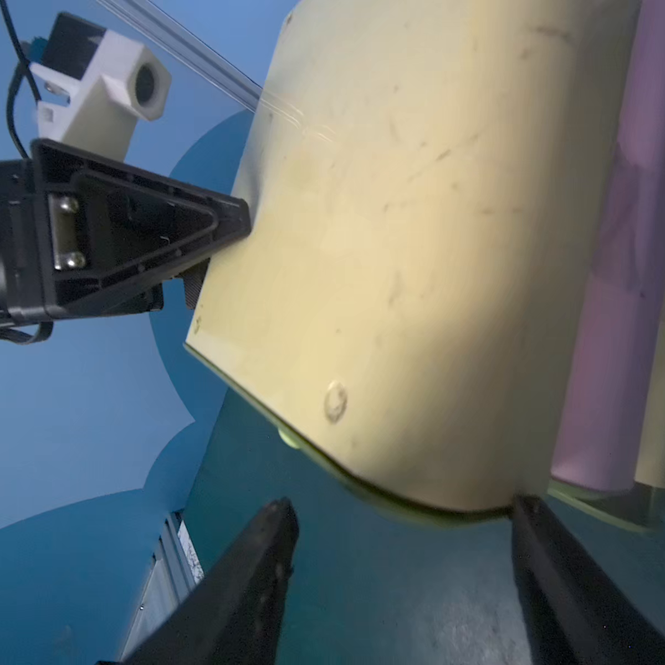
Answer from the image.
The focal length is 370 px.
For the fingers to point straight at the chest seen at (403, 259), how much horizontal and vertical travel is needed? Left: 0.001 m and up: 0.056 m.
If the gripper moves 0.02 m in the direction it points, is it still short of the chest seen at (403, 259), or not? Yep.
